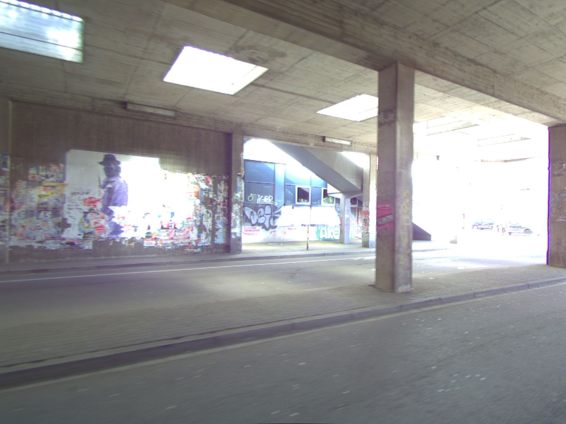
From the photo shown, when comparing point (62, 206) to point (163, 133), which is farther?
point (163, 133)

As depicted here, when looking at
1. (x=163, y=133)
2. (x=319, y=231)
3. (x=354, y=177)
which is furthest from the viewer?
(x=319, y=231)

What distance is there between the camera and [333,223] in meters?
20.4

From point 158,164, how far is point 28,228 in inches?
164

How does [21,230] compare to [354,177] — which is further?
[354,177]

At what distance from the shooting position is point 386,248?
20.9ft

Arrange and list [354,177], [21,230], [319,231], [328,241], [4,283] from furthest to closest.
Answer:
[319,231]
[328,241]
[354,177]
[21,230]
[4,283]

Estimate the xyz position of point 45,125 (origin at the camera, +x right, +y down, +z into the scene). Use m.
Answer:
(-7.06, -2.46, 10.68)

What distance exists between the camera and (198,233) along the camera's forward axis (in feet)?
42.7

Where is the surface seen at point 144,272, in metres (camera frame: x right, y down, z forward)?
(-3.56, 1.51, 9.13)

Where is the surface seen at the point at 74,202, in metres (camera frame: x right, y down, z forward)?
(-6.44, -0.27, 11.05)

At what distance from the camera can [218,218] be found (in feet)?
43.8

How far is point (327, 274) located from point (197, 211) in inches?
245

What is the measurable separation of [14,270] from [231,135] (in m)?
7.75

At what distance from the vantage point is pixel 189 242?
1281cm

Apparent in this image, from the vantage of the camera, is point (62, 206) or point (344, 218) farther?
point (344, 218)

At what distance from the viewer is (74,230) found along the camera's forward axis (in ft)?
36.2

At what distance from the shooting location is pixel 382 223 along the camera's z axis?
21.2 ft

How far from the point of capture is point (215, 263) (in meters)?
11.1

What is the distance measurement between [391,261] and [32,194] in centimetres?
1036

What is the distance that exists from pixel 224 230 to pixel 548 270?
33.9 feet

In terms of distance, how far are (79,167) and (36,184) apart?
3.93 feet

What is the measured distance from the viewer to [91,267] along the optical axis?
1013 centimetres
